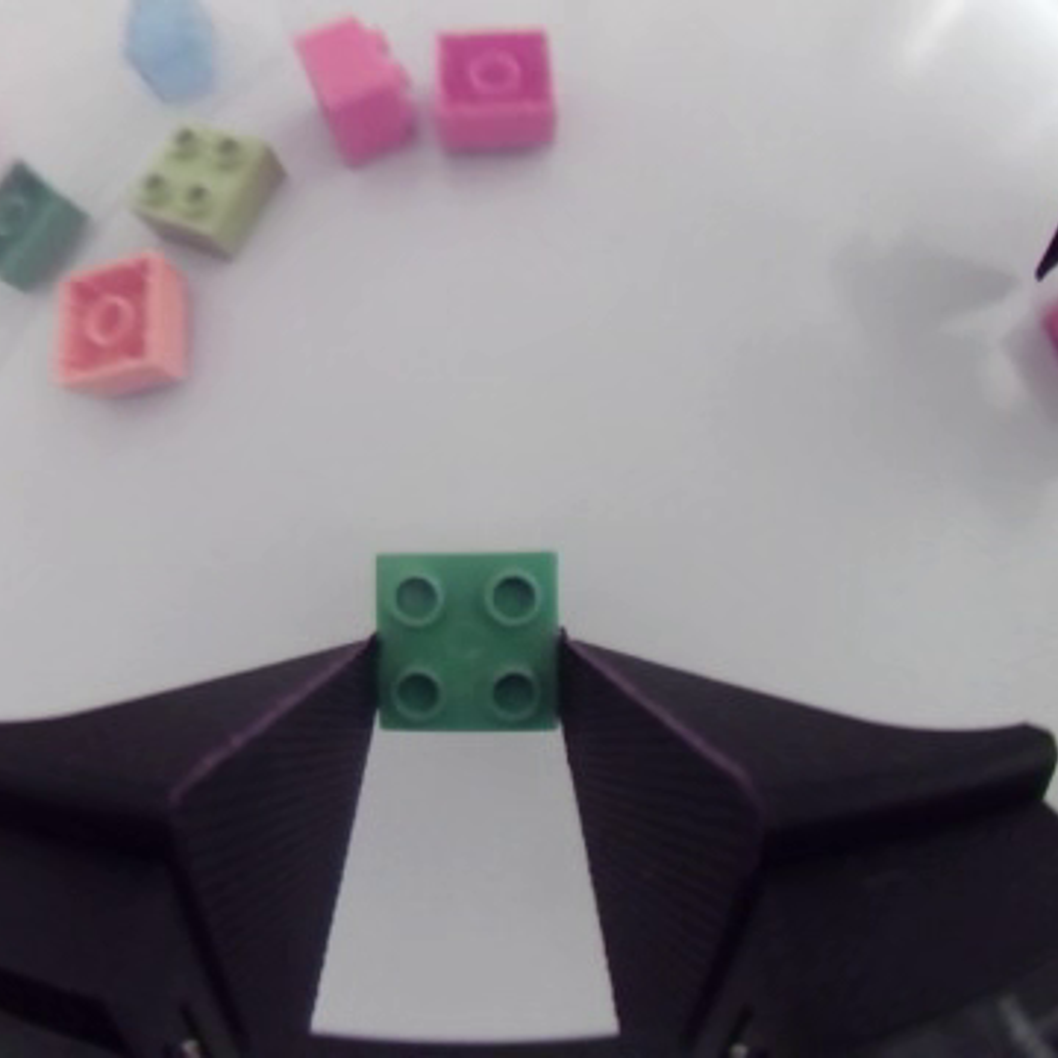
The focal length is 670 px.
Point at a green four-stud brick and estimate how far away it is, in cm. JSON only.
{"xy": [468, 639], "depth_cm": 10.6}
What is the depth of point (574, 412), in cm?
16.3
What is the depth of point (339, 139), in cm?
16.1
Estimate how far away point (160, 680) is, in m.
0.162
